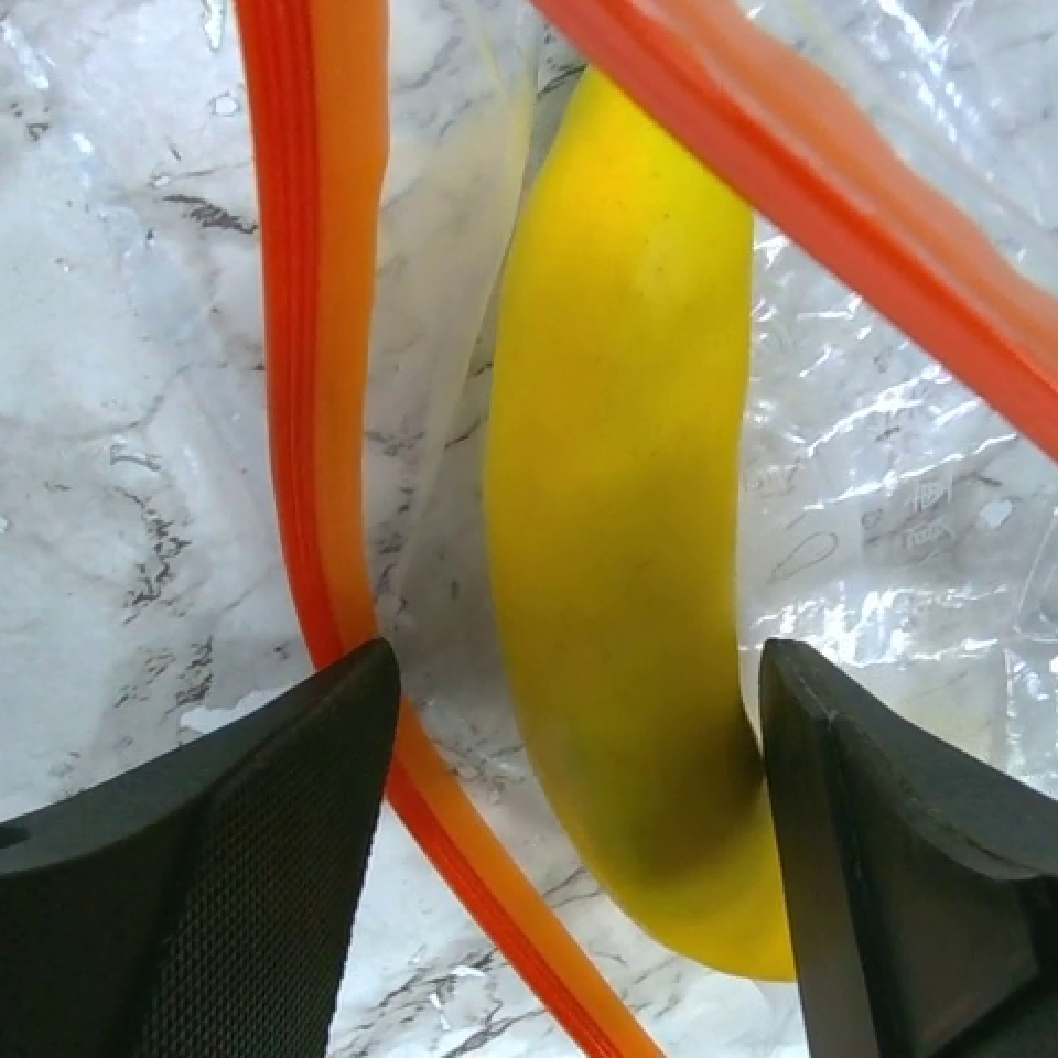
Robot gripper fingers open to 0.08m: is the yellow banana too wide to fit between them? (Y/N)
N
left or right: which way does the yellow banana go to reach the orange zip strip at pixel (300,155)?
Left
